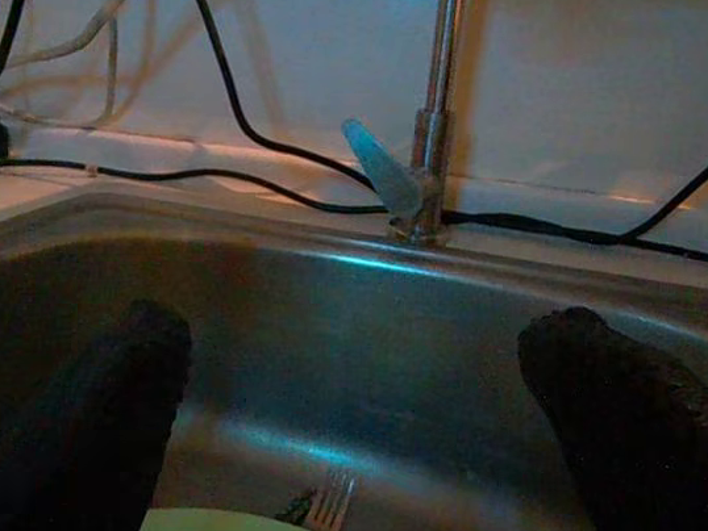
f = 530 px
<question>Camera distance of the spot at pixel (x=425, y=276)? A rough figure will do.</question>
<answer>34 cm</answer>
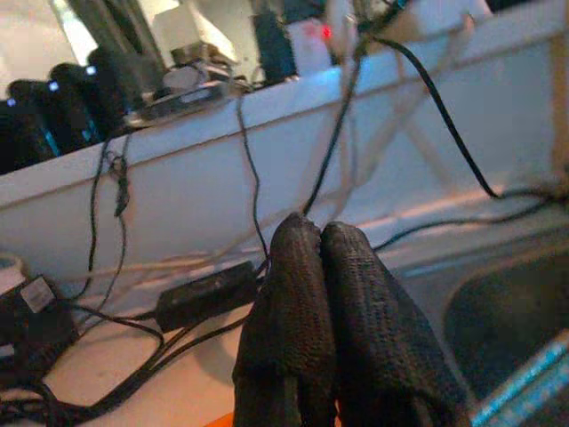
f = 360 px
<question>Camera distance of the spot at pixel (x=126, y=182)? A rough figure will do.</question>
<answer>41 cm</answer>
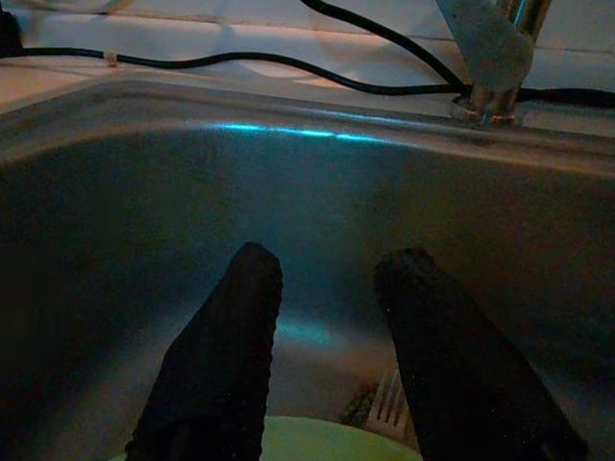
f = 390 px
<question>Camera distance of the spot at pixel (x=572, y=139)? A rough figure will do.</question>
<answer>21 cm</answer>
